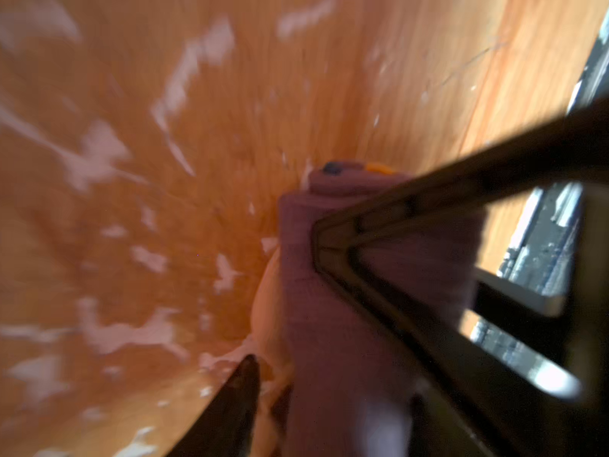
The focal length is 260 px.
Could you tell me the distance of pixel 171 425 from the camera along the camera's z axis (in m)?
0.107

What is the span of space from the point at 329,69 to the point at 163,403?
126 millimetres

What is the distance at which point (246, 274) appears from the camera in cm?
9.5

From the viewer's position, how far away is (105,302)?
8.3cm

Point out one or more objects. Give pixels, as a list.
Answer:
- purple sock [333,316]

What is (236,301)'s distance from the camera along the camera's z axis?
97mm

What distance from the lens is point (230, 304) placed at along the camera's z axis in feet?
0.318

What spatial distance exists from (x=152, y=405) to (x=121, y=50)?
0.352 feet

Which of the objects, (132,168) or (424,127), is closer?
(132,168)

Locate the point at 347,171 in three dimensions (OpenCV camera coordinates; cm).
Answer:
(1.6, -1.9, 9.0)

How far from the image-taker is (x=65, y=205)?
7.1 cm

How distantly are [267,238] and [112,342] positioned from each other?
57 mm

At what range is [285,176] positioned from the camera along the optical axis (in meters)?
0.087

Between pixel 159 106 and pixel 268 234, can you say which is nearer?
pixel 159 106

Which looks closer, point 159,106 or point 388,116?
point 159,106

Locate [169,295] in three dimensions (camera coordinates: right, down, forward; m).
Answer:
(-0.044, 0.020, 0.088)

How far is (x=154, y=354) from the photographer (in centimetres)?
9.4

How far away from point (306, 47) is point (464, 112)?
2.87 inches
